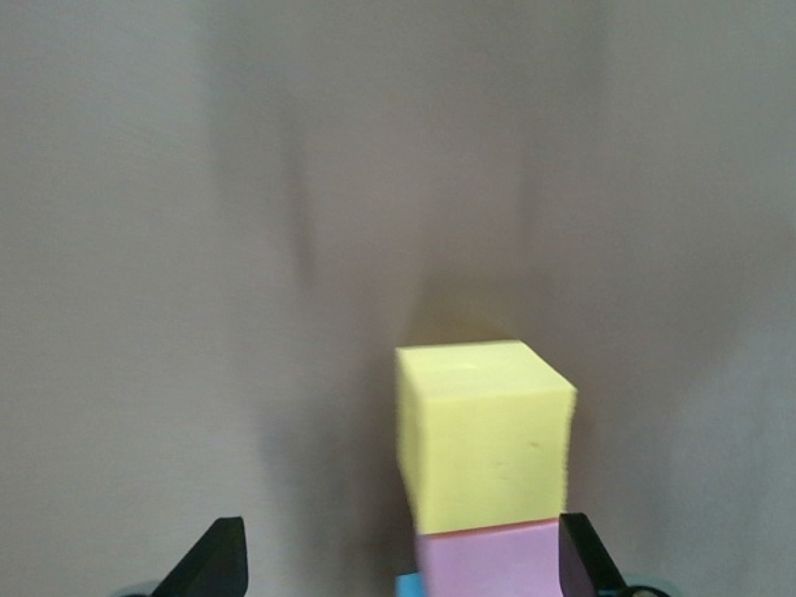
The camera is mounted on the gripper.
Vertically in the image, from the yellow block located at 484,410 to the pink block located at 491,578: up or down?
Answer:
down
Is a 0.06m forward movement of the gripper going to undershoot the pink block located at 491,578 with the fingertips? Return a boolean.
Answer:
False
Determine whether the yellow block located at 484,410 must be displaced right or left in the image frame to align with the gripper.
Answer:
left
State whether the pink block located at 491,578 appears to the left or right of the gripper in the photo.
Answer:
right
